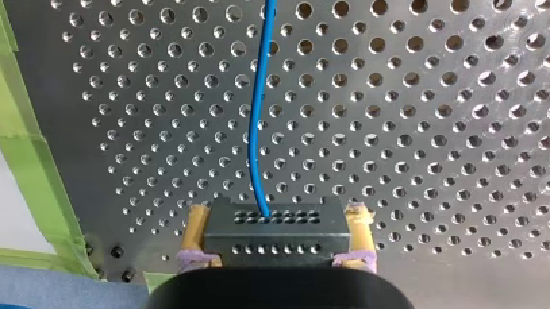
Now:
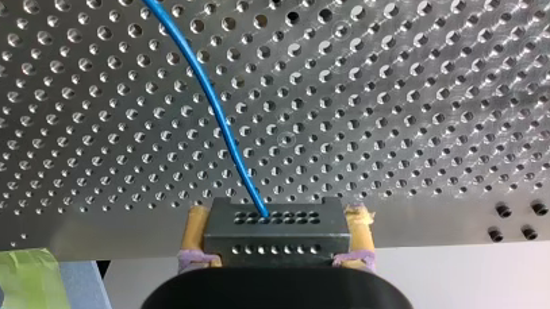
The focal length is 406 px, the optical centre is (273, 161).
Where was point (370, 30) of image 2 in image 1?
out of view
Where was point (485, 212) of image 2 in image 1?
out of view
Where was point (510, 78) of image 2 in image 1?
out of view
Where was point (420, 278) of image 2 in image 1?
out of view
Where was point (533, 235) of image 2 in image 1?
out of view
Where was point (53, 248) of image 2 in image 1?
hidden
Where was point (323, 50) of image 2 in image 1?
out of view
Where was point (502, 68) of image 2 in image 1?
out of view
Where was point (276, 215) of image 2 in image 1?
on the gripper
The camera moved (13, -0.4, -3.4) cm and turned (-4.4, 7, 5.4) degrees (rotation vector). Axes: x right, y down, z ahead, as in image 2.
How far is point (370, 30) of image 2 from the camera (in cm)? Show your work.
Match in image 1: out of view, so can't triangulate
Depth by eye ≈ 25.5 cm
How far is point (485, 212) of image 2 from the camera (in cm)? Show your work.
Match in image 1: out of view, so can't triangulate
Depth by eye ≈ 34.5 cm
